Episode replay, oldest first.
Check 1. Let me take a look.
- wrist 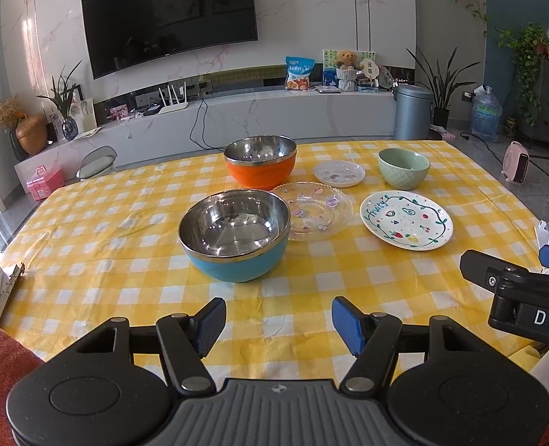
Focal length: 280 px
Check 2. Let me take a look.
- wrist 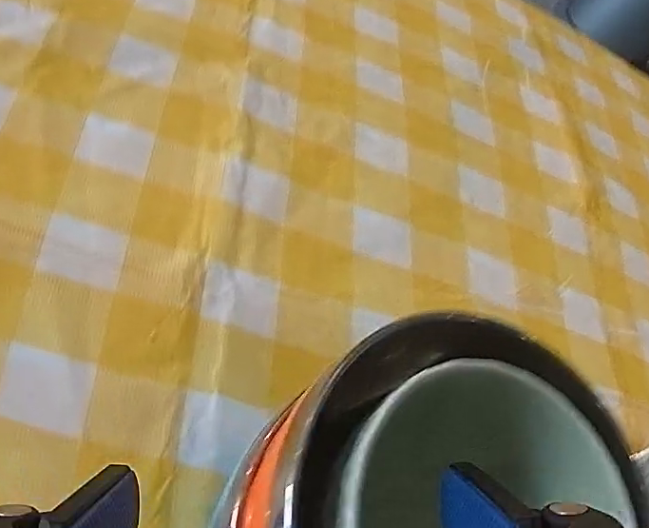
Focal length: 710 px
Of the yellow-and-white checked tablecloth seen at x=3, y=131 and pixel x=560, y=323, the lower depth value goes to the yellow-and-white checked tablecloth seen at x=3, y=131.
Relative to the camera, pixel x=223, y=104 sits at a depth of 32.2 centimeters.
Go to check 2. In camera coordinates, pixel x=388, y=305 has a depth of 30.4 centimeters.
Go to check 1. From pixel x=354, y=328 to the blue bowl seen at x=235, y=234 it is 24.3 centimeters.
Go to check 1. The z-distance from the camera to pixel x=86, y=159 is 121.8 centimeters.
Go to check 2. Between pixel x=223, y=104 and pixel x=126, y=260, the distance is 10.1 centimeters.
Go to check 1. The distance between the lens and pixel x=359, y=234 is 37.4 centimeters.
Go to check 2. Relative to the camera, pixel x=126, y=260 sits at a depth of 25.6 centimeters.
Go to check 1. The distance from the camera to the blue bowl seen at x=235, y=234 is 33.1 centimeters.
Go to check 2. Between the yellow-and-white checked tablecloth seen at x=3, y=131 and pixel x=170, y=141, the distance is 7.2 centimeters.
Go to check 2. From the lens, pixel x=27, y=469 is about 19.9 centimeters away.
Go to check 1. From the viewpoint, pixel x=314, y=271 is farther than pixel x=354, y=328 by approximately 22.6 centimeters.
